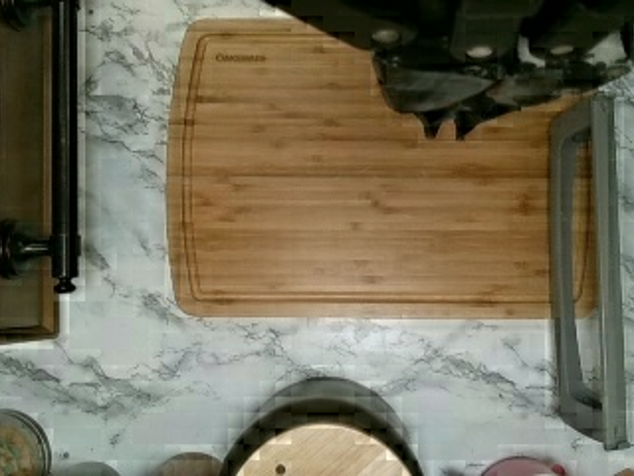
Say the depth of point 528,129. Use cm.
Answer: 58.7 cm.
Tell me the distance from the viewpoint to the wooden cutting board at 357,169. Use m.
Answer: 0.593 m.
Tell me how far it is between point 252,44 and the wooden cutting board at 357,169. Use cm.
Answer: 16.5 cm.
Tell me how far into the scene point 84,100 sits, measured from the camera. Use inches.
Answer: 24.9 in.
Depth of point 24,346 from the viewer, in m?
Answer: 0.612 m.
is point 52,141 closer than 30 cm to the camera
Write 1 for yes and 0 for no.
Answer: 0
